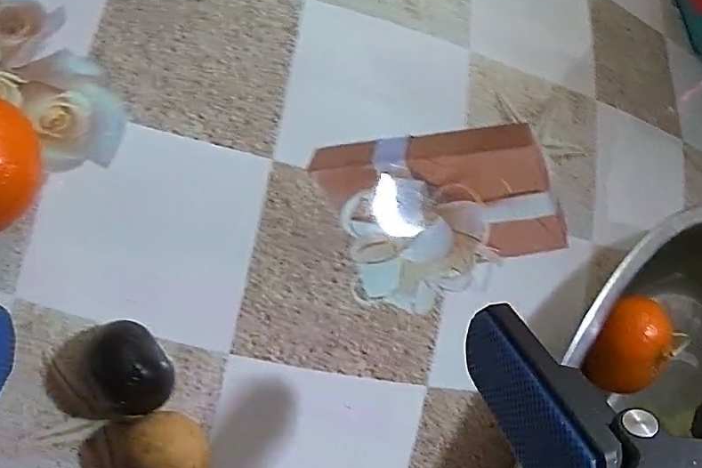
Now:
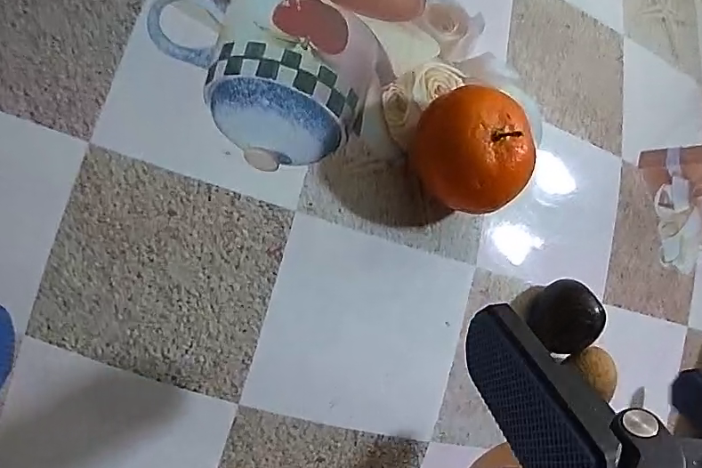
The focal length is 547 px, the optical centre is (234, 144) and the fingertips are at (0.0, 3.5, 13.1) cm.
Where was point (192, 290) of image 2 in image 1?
out of view
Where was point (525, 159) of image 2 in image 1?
out of view
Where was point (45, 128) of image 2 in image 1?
out of view
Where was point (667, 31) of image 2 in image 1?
out of view
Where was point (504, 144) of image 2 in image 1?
out of view
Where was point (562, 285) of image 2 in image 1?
[114, 328]
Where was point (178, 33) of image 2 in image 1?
out of view
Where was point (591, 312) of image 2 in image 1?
[145, 365]
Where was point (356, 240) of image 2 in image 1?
out of view
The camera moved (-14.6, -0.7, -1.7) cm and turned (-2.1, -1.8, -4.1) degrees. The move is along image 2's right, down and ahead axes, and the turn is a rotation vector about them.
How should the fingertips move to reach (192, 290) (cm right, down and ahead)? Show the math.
In image 1: out of view, so can't triangulate
Estimated depth ≈ 15.7 cm
Right of the camera = (x − centre x) × depth ÷ focal length = (192 − 234) × 15.7 ÷ 547 = -1.2 cm
Down from the camera = (y − centre y) × depth ÷ focal length = (290 − 144) × 15.7 ÷ 547 = 4.2 cm
From the fingertips = (right, down, depth) − fingertips = (-1.2, 4.2, 15.7) − (0.0, 3.5, 13.1) = (-1.2, 0.7, 2.6) cm
Between the fingers? no
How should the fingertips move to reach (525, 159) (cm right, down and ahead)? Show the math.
In image 1: out of view, so can't triangulate
Estimated depth ≈ 14.5 cm
Right of the camera ≈ 8.6 cm
Down from the camera ≈ 0.5 cm
From the fingertips = (right, down, depth) − fingertips = (8.6, 0.5, 14.5) − (0.0, 3.5, 13.1) = (8.6, -3.0, 1.4) cm
Between the fingers? no
